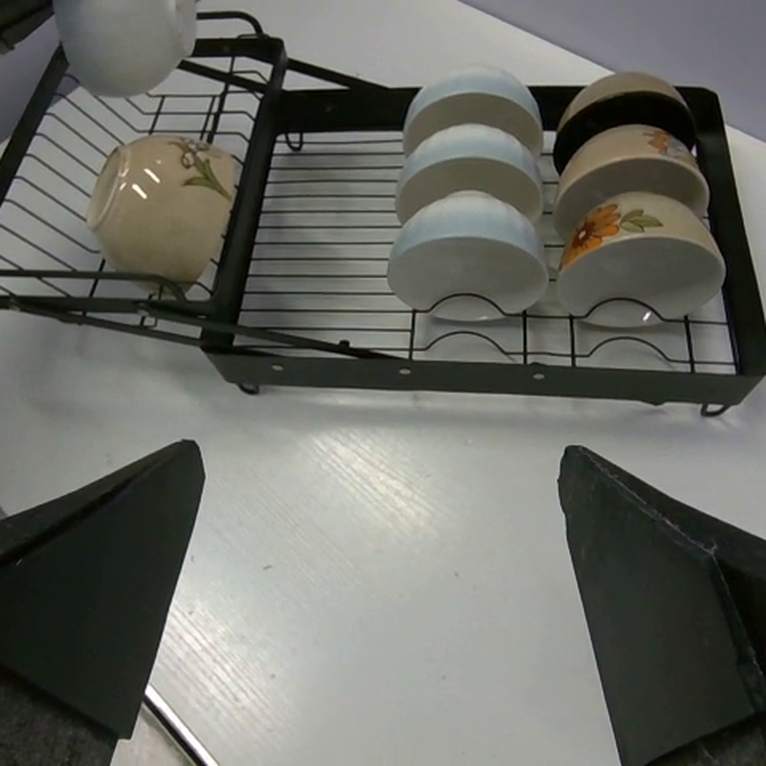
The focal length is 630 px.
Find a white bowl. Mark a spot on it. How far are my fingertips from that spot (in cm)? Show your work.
Where the fingertips would meet: at (376, 457), depth ~ 14.9 cm
White bowl: at (123, 39), depth ~ 39.8 cm
Forward = object depth - fingertip depth = 39.8 - 14.9 = 24.9 cm
Right of the fingertips ~ -17.2 cm
Down from the fingertips ~ -23.7 cm
Straight-line distance = sqrt(forward**2 + right**2 + down**2) = sqrt(24.9**2 + (-17.2)**2 + (-23.7)**2) = 38.4 cm
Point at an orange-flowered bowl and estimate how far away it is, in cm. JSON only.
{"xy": [640, 257], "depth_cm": 42.7}
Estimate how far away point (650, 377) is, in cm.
43.2
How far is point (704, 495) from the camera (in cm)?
45.5
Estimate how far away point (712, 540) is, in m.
0.087
